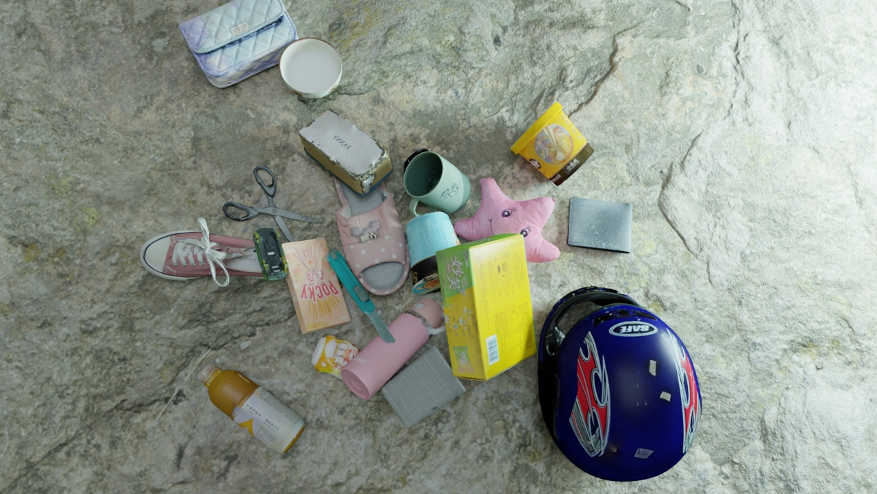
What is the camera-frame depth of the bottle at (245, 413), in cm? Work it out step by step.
Edges: (201, 369), (296, 441)
Physical span across the view ≈ 19.3 cm
Span in the image = √((296 - 201)² + (441 - 369)²) = 119 px
Focal length ≈ 630 px
Depth = focal length · physical span / span in the image = 630 · 19.3 / 119 = 102.2 cm
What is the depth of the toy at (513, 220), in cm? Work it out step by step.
Edges: (456, 221), (558, 256)
Physical span across the view ≈ 19.4 cm
Span in the image = √((558 - 456)² + (256 - 221)²) = 108 px
Depth = focal length · physical span / span in the image = 630 · 19.4 / 108 = 113.2 cm
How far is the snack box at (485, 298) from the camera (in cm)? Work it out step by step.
Edges: (479, 240), (496, 375)
Physical span across the view ≈ 22.2 cm
Span in the image = √((496 - 479)² + (375 - 240)²) = 136 px
Depth = focal length · physical span / span in the image = 630 · 22.2 / 136 = 102.8 cm
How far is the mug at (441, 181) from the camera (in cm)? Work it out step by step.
Edges: (405, 166), (469, 198)
Physical span across the view ≈ 12.6 cm
Span in the image = √((469 - 405)² + (198 - 166)²) = 72 px
Depth = focal length · physical span / span in the image = 630 · 12.6 / 72 = 110.2 cm
